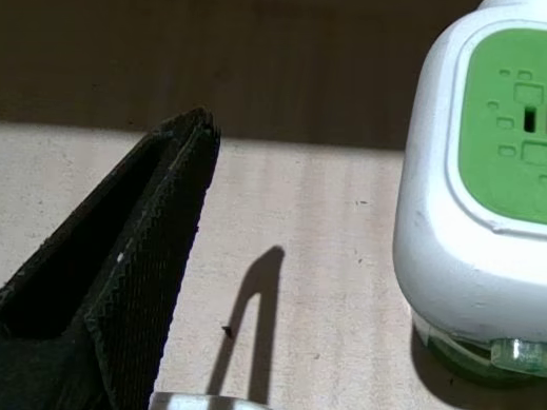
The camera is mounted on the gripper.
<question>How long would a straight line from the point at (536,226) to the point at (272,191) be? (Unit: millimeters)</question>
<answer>116 mm</answer>
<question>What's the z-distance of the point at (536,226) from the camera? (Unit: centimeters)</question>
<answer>9.5 cm</answer>
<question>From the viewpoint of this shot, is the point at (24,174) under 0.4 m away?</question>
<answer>Yes</answer>
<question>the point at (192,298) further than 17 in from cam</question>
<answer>No</answer>
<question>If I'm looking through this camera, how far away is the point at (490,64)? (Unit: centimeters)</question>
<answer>10.9 cm</answer>
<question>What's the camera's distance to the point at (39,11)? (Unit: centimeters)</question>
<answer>25.1 cm</answer>
